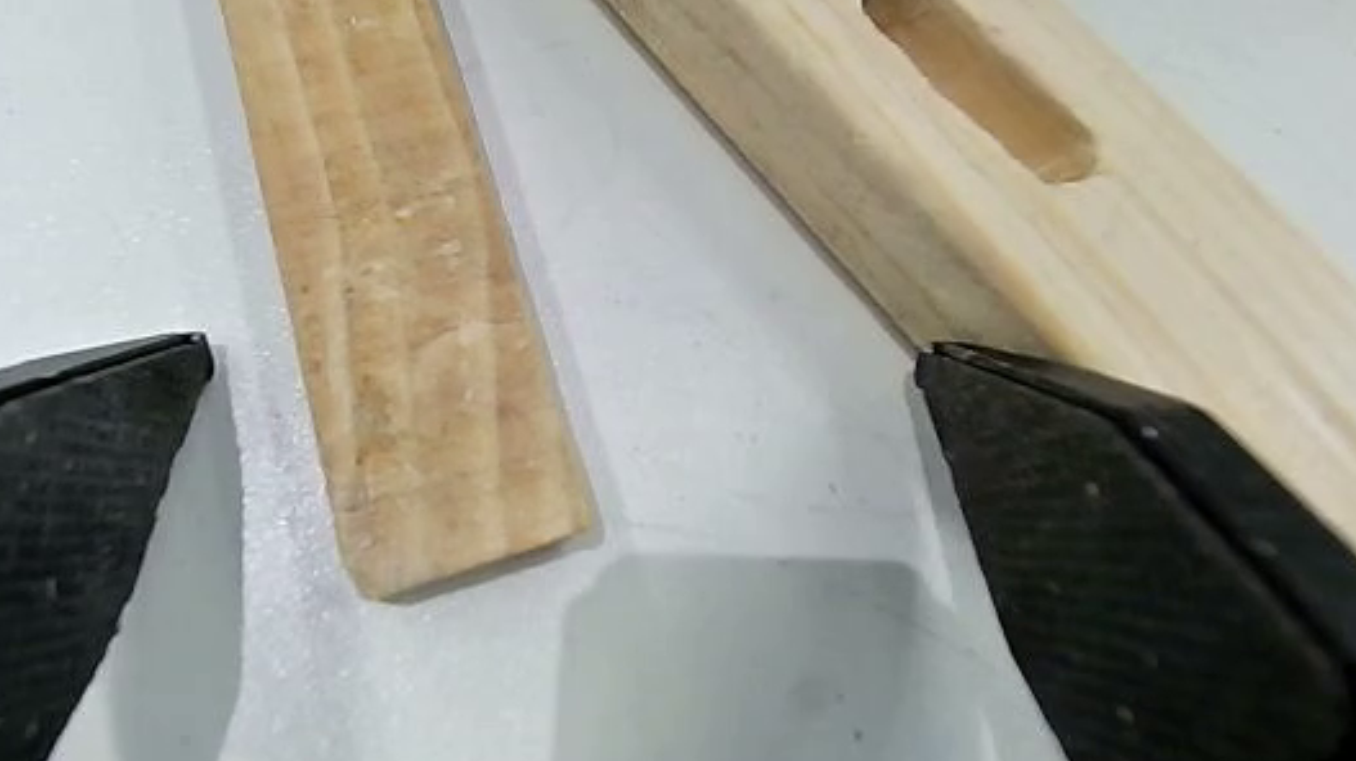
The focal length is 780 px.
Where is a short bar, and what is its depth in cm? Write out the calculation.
Position in the image: (379, 181)
Edge pixels: (252, 145), (462, 83)
Span in the image = √((462 - 252)² + (145 - 83)²) = 219 px
Physical span ≈ 2.6 cm
Depth = focal length × physical span / span in the image = 780 × 2.6 / 219 = 9.3 cm
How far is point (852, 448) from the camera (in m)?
0.097
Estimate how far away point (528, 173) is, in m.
0.105
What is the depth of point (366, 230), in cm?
8.8
